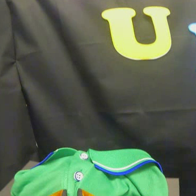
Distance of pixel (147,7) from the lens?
73.5 centimeters.
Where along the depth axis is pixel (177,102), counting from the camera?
81.1 centimeters.
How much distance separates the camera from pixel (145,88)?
83.4 centimeters.
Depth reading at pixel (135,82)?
83.7 centimeters.
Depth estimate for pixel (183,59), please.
77.1 centimeters.
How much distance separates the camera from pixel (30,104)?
84.2 centimeters.
